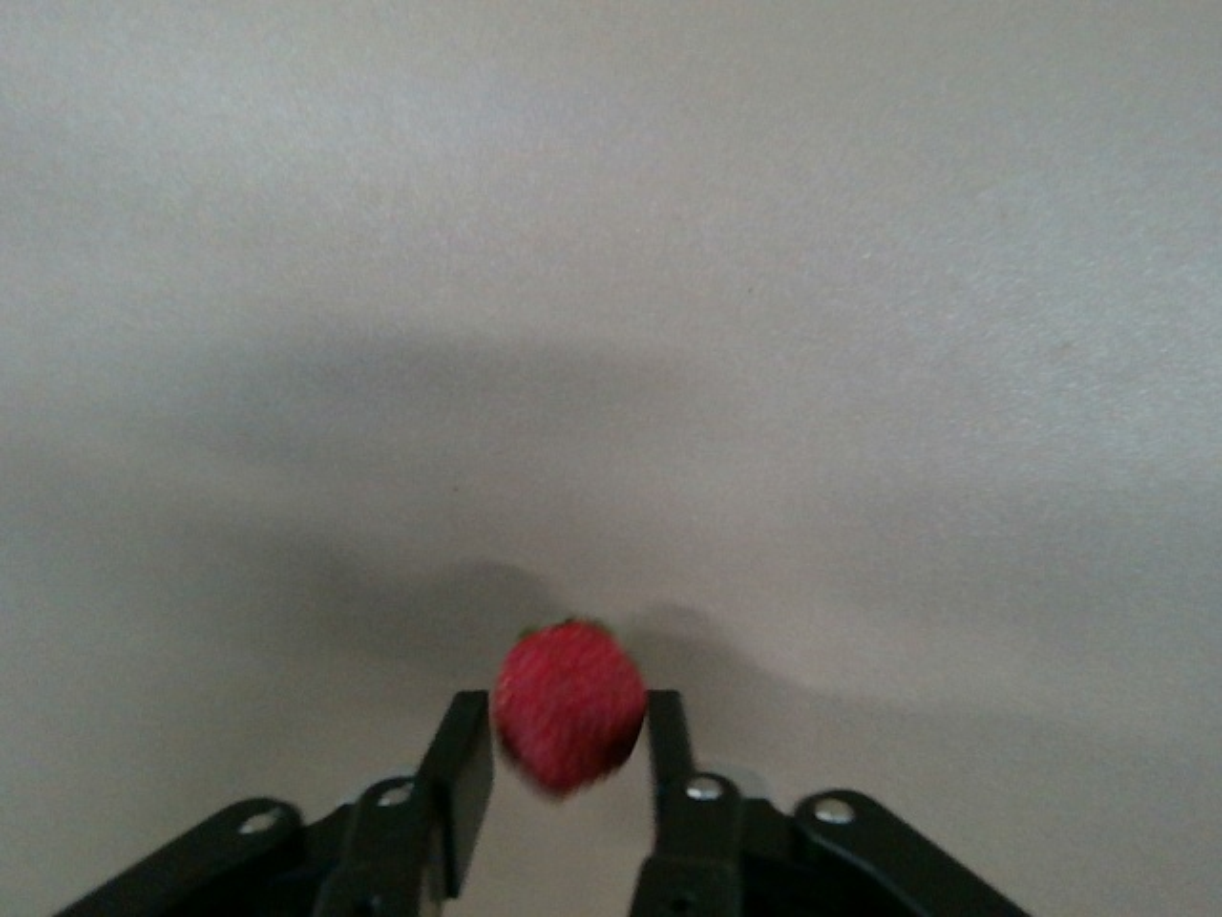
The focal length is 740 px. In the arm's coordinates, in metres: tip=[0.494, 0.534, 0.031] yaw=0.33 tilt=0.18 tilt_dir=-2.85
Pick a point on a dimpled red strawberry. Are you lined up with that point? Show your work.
Dimpled red strawberry: at (568, 707)
Spot straight below the gripper: (567, 730)
Offset right in the picture ~ 0.005 m
Offset up in the picture ~ 0.014 m
Picture right, in the arm's axes = (cos(yaw), sin(yaw)) = (cos(0.33), sin(0.33)) = (0.946, 0.324)
Picture up, in the arm's axes = (-sin(yaw), cos(yaw)) = (-0.324, 0.946)
Move = offset right * picture right + offset up * picture up = 0.005 * (0.946, 0.324) + 0.014 * (-0.324, 0.946) = (0.000, 0.015) m
Goal = tip + move = (0.494, 0.534) + (0.000, 0.015) = (0.494, 0.549) m
Length of the move = sqrt(0.000**2 + 0.015**2) = 0.015 m
Lined up (within 0.02 m)? 0.015 < 0.02, so yes
